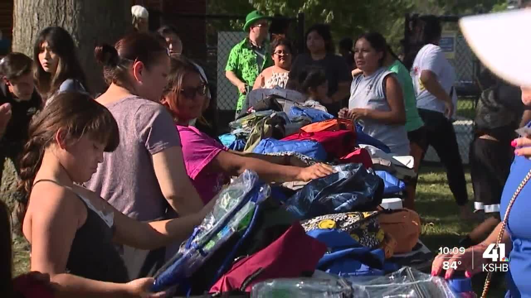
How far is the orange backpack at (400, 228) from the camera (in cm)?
329.7
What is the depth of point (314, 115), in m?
5.129
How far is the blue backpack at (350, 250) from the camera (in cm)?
288.5
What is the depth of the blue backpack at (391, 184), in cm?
402.0
